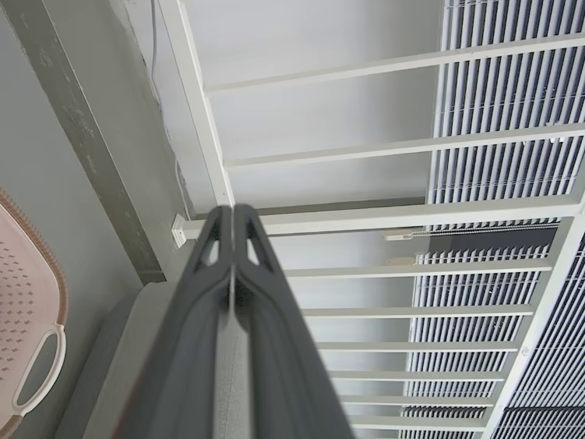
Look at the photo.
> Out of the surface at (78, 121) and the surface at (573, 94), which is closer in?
the surface at (78, 121)
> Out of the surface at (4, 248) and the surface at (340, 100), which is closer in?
the surface at (4, 248)
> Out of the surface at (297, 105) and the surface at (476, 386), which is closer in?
the surface at (297, 105)
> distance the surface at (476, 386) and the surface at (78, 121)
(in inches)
around 59.6 inches
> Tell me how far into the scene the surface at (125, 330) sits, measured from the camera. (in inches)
around 26.0 inches
